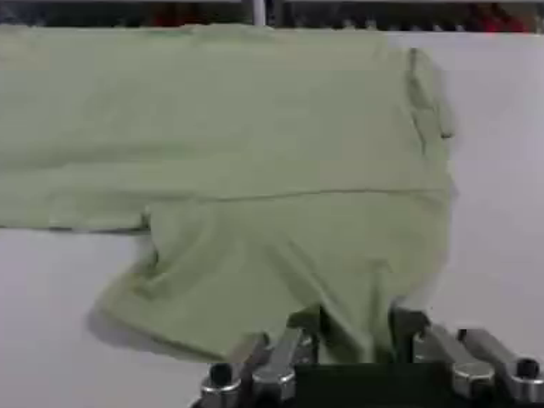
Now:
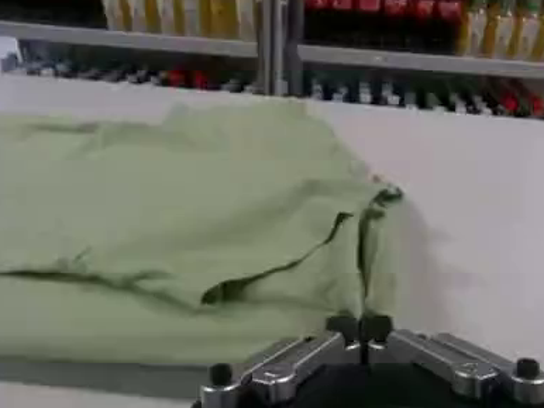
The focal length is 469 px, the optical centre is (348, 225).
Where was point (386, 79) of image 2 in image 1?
[369, 15]
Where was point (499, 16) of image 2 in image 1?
out of view
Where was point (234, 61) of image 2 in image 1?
[212, 7]
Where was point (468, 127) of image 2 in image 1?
[469, 45]
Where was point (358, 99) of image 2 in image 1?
hidden
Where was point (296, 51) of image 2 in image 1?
out of view
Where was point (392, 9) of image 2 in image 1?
out of view
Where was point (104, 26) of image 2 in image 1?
out of view
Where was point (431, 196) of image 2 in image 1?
[450, 103]
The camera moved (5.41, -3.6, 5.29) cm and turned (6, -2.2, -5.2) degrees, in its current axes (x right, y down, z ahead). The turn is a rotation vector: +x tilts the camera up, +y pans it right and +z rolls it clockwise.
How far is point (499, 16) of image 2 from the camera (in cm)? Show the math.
In image 1: out of view, so can't triangulate
Estimated depth ≈ 122.6 cm
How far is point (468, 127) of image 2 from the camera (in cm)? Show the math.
In image 1: (469, 45)
Lens distortion: small
Corrected for the turn = (469, 45) rotated by (-6, 2.2, 5.2) degrees = (497, 110)
Shift in x = 497 − 468 = 29 px
Pixels from centre = 497 − 348 = 149 px
Depth = (focal length × move right − pixels from centre × move ahead) / shift = (469 × 5.41 − 149 × 5.29) / 29 = (2537.29 − 788.21) / 29 = 1749.08 / 29 = 60.3 cm
